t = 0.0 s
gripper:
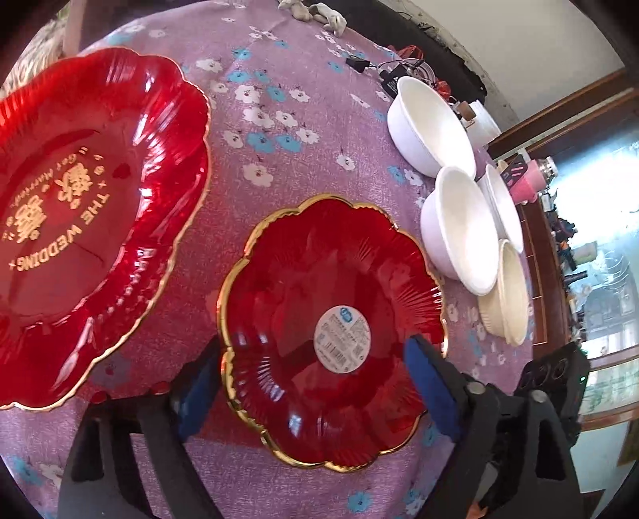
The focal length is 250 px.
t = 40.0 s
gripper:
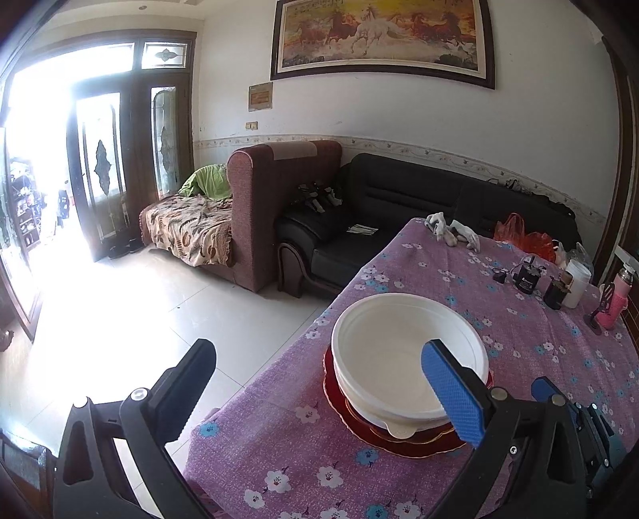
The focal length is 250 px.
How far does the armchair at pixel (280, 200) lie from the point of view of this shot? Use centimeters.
I'd say 136.3 centimetres.

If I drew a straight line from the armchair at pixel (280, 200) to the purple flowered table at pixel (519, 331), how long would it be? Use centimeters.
129.6 centimetres

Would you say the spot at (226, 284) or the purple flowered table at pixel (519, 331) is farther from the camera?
The spot at (226, 284) is deeper.

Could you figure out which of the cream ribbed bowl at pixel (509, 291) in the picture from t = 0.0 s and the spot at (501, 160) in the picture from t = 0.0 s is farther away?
the spot at (501, 160) in the picture from t = 0.0 s

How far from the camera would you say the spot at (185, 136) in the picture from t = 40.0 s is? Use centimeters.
Approximately 244.4 centimetres.

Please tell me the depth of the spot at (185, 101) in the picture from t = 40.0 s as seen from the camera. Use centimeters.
219.5 centimetres.

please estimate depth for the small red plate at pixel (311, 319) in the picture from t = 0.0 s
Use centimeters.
Approximately 13.5 centimetres.

